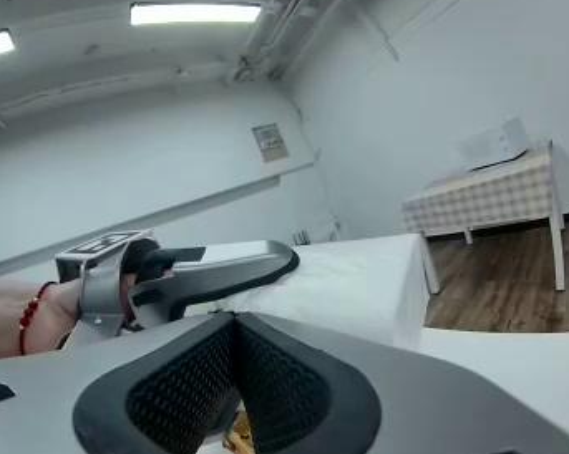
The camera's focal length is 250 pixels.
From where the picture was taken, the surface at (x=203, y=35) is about two hundred thirty-eight centimetres away.
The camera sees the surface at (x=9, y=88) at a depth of one hundred forty-three centimetres.
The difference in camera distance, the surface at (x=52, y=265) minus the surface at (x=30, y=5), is one hundred eleven centimetres.
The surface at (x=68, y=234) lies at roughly two hundred eleven centimetres from the camera.
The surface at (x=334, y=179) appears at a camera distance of three hundred seventy centimetres.
